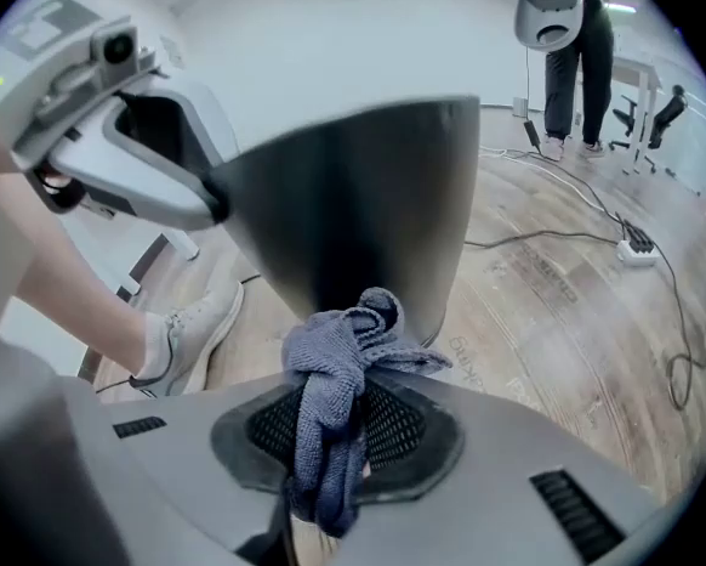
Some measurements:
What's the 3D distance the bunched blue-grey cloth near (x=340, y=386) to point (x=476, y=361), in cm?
Best guess: 21.8 cm.
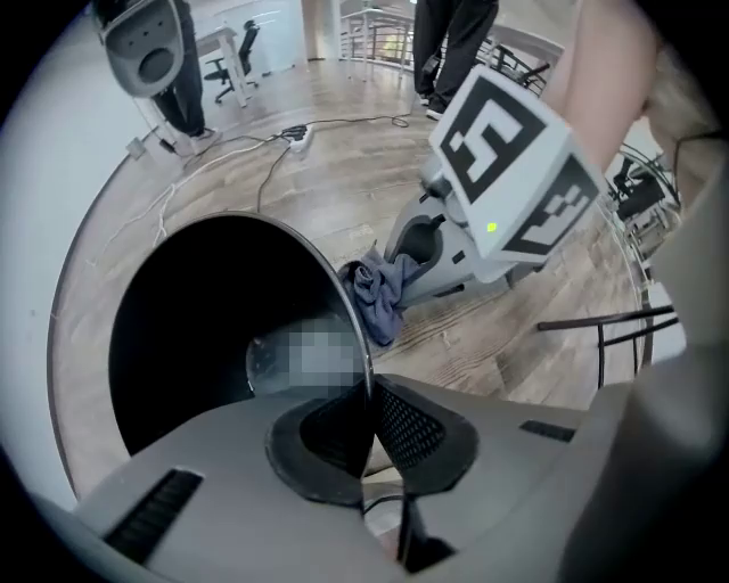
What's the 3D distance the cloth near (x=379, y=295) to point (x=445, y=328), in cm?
Best guess: 23.3 cm.
